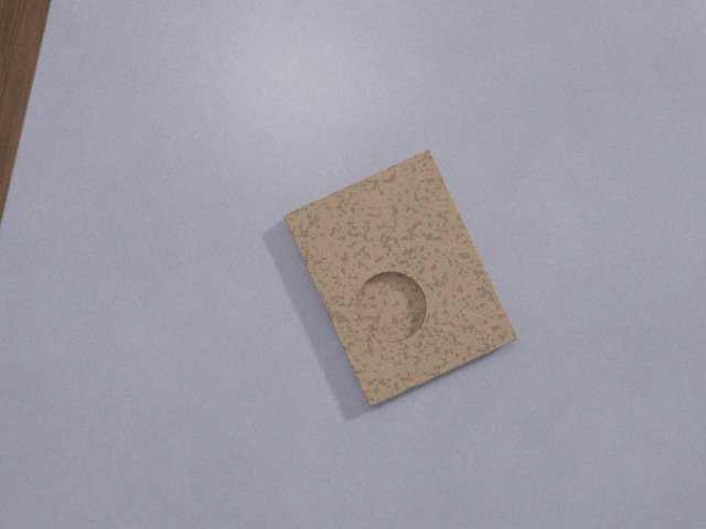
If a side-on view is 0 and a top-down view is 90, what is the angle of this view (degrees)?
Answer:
87
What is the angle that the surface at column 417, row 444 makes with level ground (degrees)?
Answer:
0
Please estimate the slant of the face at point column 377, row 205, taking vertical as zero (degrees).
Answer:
90
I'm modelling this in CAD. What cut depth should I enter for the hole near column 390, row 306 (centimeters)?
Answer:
0.6
